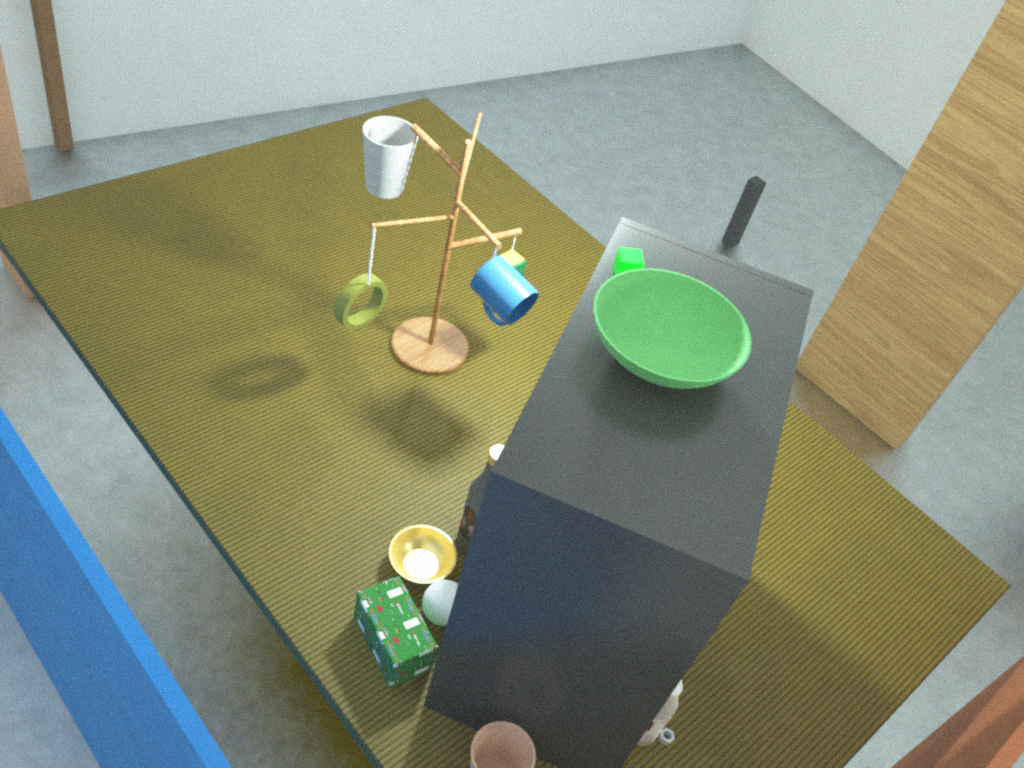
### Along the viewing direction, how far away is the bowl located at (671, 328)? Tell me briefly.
3.8 feet from the camera.

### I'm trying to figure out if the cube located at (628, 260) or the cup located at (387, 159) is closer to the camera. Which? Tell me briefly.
the cube

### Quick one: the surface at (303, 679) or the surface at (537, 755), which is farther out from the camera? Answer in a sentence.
The surface at (303, 679), it's more distant.

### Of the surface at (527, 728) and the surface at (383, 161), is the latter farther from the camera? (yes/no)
yes

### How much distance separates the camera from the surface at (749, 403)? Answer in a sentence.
Its depth is about 3.6 feet.

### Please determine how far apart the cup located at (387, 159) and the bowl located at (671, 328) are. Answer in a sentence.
It comes to 2.1 feet.

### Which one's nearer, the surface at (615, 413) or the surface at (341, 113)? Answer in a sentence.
The surface at (615, 413) is nearer.

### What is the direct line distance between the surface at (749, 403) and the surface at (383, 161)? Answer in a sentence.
It's about 2.5 feet.

